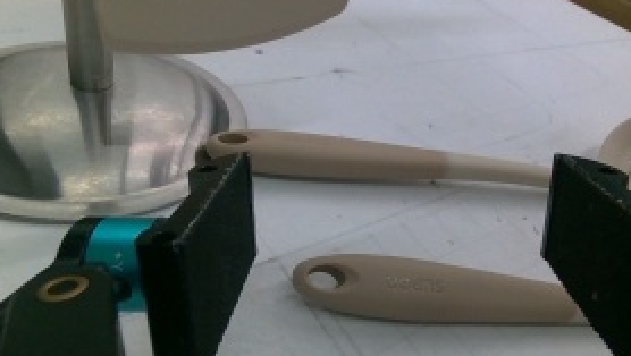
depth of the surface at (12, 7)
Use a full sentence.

The surface at (12, 7) is at a depth of 13 inches.

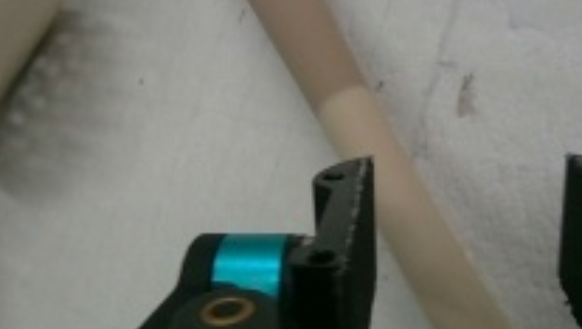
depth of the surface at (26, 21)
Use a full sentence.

The surface at (26, 21) is at a depth of 8 inches.

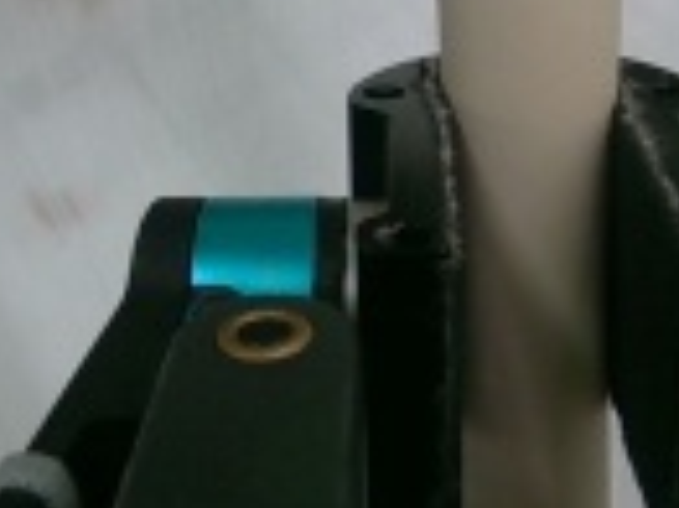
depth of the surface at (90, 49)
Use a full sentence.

The surface at (90, 49) is at a depth of 8 inches.

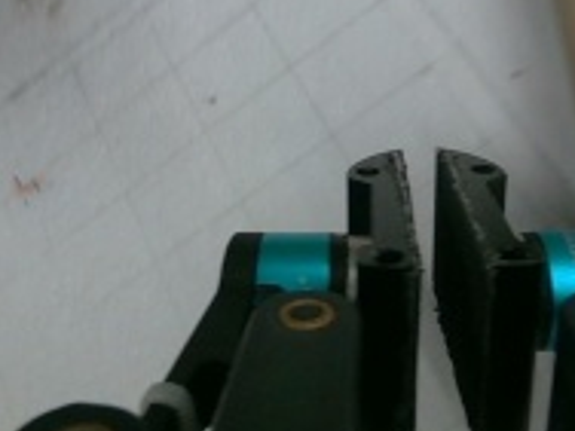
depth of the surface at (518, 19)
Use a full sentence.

The surface at (518, 19) is at a depth of 5 inches.

